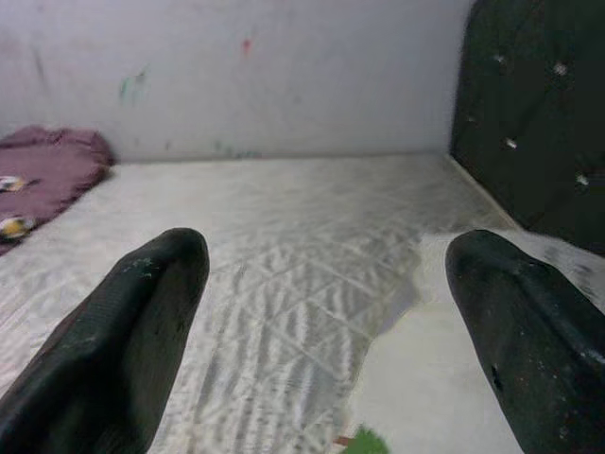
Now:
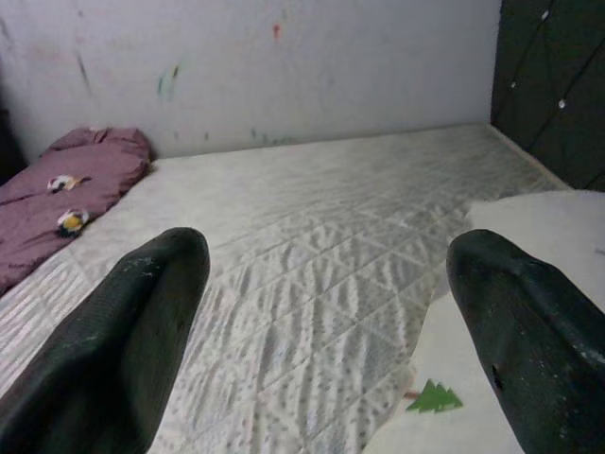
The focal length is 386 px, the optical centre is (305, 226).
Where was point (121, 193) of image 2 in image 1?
[72, 199]
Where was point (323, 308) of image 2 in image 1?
[270, 336]
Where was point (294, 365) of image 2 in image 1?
[235, 396]
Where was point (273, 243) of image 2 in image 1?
[226, 263]
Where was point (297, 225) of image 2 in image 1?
[253, 245]
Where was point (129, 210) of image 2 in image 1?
[79, 218]
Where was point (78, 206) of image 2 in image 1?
[23, 211]
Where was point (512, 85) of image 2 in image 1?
[470, 119]
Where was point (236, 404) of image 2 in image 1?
[171, 438]
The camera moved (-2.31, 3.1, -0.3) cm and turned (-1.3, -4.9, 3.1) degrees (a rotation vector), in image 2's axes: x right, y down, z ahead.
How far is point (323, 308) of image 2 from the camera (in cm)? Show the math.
Match in image 1: (270, 336)
Lens distortion: small
With the camera's turn undone = (270, 336) rotated by (1.3, 4.9, -3.1) degrees = (309, 327)
Disparity in y = 327 − 308 = 19 px
Pixels from centre = 327 − 226 = 101 px
Depth = (focal length × move down − pixels from centre × move ahead) / disparity = (386 × 3.1 − 101 × (-0.3)) / 19 = (1196.6 − (-30.3)) / 19 = 1226.9 / 19 = 64.6 cm
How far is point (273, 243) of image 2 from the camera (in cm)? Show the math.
Match in image 1: (226, 263)
Lens distortion: small
With the camera's turn undone = (226, 263) rotated by (1.3, 4.9, -3.1) degrees = (262, 257)
Disparity in y = 257 − 243 = 14 px
Pixels from centre = 257 − 226 = 31 px
Depth = (focal length × move down − pixels from centre × move ahead) / disparity = (386 × 3.1 − 31 × (-0.3)) / 14 = (1196.6 − (-9.3)) / 14 = 1205.9 / 14 = 86.1 cm
